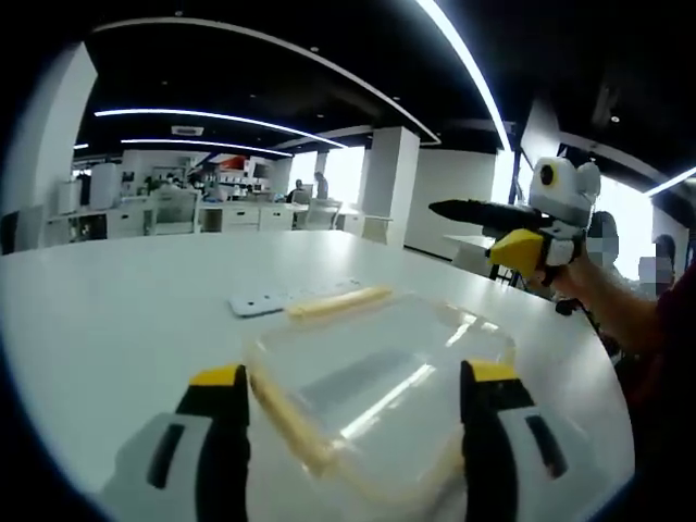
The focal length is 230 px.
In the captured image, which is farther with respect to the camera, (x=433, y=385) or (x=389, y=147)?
(x=389, y=147)

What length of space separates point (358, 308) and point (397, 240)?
16.228 feet

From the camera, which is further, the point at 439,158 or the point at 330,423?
the point at 439,158

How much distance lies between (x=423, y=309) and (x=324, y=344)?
0.404 feet

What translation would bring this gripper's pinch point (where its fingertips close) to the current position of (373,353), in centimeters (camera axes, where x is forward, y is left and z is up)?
(13.3, -2.9, -6.1)

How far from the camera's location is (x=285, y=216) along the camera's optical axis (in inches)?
96.17

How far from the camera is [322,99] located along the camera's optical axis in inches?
138.95

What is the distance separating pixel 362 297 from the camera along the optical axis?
21.3cm

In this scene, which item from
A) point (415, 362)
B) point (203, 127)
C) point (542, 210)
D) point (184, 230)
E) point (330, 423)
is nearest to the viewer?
point (330, 423)

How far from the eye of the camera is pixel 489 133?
3.471 m

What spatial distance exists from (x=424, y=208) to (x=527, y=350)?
18.541ft

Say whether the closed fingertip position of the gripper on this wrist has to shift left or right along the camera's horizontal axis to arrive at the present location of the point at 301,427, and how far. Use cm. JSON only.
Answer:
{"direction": "left", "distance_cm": 1.9}

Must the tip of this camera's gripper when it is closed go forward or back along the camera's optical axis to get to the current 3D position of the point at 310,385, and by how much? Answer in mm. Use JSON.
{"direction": "forward", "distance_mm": 68}

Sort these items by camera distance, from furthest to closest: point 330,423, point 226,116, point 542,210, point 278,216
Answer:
point 226,116 > point 278,216 > point 542,210 > point 330,423

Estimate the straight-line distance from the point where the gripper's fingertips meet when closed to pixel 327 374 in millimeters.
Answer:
111

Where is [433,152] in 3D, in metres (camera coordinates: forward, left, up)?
(5.126, -2.082, 2.743)

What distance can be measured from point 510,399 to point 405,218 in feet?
16.846

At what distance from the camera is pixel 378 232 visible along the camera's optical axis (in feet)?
15.110

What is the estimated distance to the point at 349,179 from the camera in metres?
6.400

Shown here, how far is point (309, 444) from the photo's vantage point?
0.070 meters

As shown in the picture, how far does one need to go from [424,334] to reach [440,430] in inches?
6.83

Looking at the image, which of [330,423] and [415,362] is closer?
[330,423]

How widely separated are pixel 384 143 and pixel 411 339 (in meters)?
4.921

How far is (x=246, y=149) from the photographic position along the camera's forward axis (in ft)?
19.868

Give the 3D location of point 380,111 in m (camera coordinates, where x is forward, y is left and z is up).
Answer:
(3.872, -0.570, 2.982)

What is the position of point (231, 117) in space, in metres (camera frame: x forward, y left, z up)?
(3.934, 2.735, 3.234)

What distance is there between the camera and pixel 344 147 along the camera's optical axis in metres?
6.228
